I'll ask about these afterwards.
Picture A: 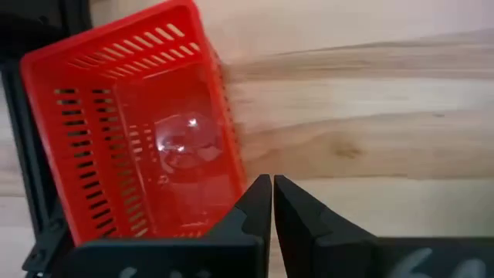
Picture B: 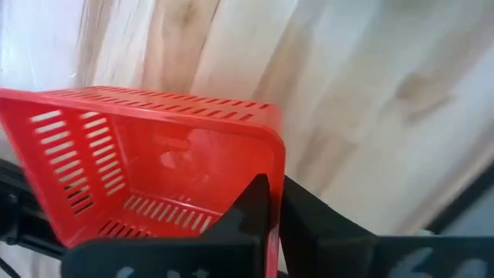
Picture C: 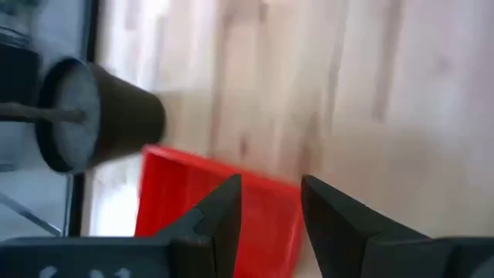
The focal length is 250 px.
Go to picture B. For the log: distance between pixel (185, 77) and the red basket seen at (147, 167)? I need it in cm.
7 cm.
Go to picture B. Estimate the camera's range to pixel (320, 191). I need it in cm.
22 cm.
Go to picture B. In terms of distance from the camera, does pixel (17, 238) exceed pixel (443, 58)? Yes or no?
Yes.
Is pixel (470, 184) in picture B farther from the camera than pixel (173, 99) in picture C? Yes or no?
No.
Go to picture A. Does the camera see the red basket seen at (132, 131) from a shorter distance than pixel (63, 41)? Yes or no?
No.
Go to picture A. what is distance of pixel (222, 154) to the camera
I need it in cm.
19 cm.
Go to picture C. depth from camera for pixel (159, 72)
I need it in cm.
32 cm.
